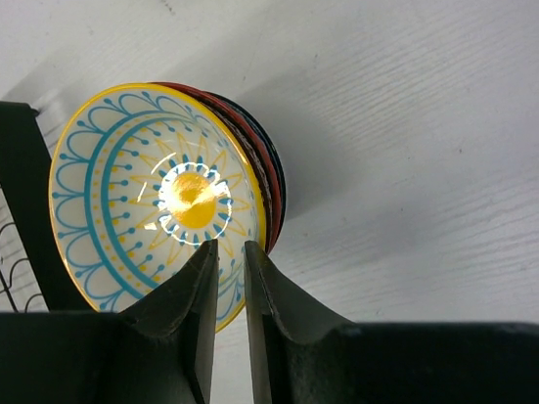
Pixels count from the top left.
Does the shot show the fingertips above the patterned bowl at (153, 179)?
No.
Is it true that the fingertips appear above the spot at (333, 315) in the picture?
Yes.
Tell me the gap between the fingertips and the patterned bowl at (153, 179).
86mm from the fingertips.
